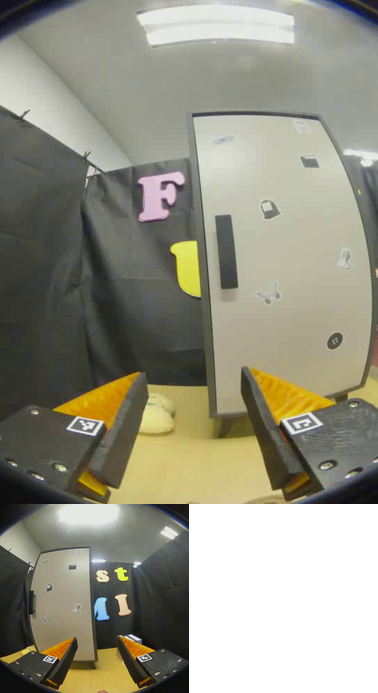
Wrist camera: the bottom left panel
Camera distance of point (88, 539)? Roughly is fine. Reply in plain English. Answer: Seen from the camera, point (88, 539) lies at a depth of 188 cm.
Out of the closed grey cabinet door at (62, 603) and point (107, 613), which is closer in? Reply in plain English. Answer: From the camera's viewpoint, the closer of the closed grey cabinet door at (62, 603) and point (107, 613) is the closed grey cabinet door at (62, 603).
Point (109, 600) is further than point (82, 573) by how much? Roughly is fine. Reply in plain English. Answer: The distance from the camera to point (109, 600) minus the distance to point (82, 573) comes out to 65 cm.
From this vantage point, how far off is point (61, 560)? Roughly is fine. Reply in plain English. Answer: Seen from the camera, point (61, 560) lies at a depth of 45 cm.
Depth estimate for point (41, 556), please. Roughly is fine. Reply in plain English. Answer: Relative to the camera, point (41, 556) sits at a depth of 45 cm.
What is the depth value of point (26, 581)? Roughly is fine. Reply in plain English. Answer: In this image, the depth of point (26, 581) is roughly 107 cm.
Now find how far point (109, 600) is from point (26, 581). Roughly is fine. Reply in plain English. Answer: Point (26, 581) and point (109, 600) are 142 cm apart.
